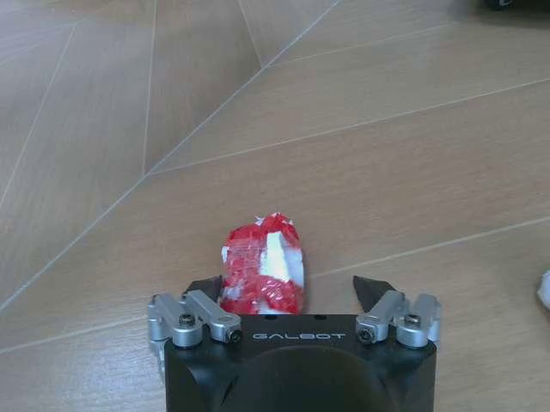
[INFO] farther object (the surface at (x=212, y=141) | the surface at (x=38, y=334)): The surface at (x=212, y=141)
[INFO] farther object (the surface at (x=58, y=59) | the surface at (x=435, y=17)): The surface at (x=58, y=59)
[INFO] farther object (the surface at (x=281, y=295) | the surface at (x=52, y=49)): The surface at (x=52, y=49)
[INFO] the surface at (x=357, y=224) depth (from camera): 250 mm
[INFO] 3D dist the surface at (x=52, y=49) to the surface at (x=435, y=17): 557 mm
